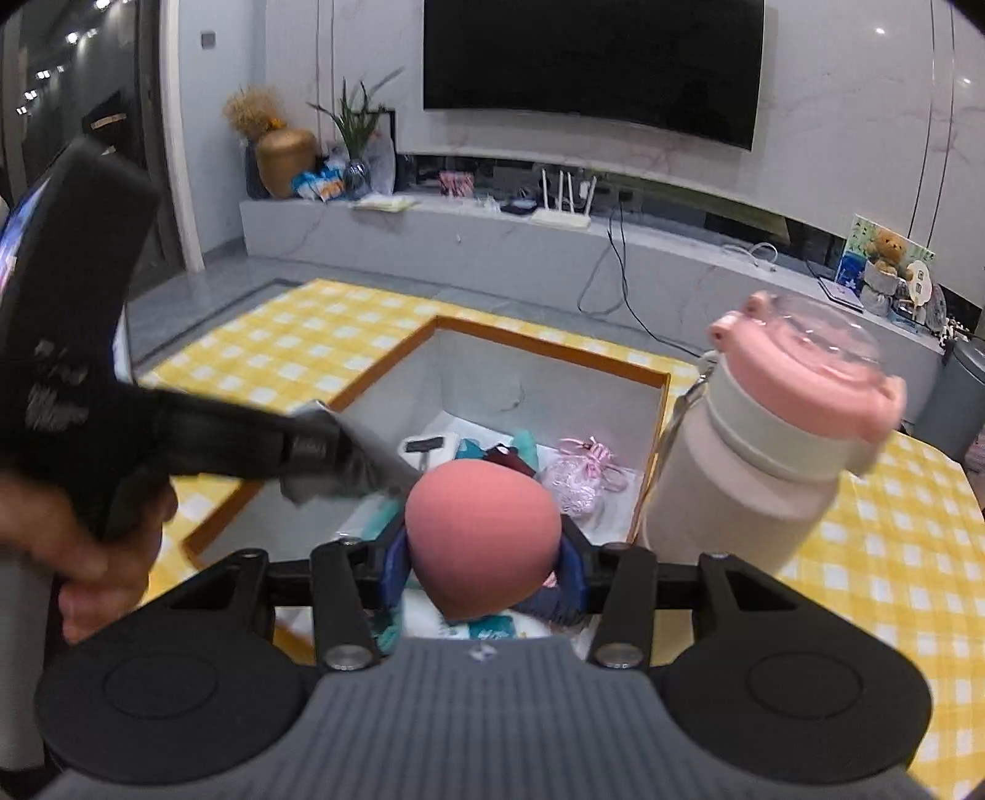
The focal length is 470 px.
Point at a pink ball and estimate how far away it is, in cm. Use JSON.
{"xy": [484, 528], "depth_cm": 11.4}
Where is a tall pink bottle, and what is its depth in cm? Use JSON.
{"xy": [798, 404], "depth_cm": 12.7}
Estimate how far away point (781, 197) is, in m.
1.234
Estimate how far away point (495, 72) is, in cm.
131.8
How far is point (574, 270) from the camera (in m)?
1.484
